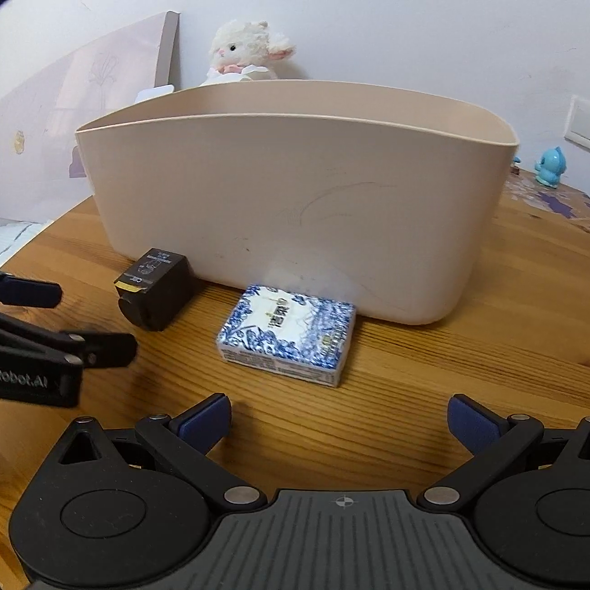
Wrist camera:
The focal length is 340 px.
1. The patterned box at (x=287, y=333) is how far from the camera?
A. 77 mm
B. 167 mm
B.
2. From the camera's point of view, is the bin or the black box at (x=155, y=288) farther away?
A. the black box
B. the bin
A.
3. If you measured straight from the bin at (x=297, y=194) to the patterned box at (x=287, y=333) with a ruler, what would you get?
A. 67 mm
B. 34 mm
A.
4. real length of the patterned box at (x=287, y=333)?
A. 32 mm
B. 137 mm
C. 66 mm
C.
